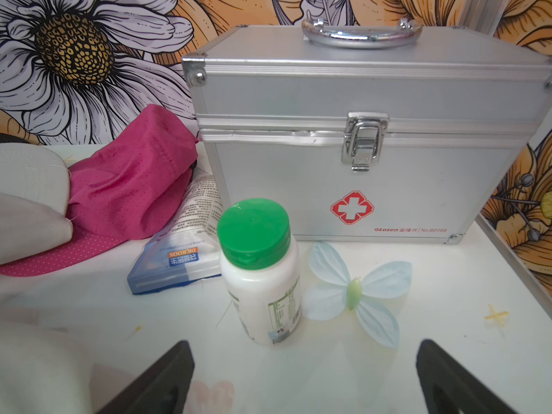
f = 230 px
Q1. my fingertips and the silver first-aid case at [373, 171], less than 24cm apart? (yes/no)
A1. Yes

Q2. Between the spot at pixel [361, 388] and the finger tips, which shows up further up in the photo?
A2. The finger tips

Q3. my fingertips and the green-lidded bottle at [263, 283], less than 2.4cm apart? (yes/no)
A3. No

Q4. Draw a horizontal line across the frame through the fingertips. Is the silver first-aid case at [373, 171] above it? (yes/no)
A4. Yes

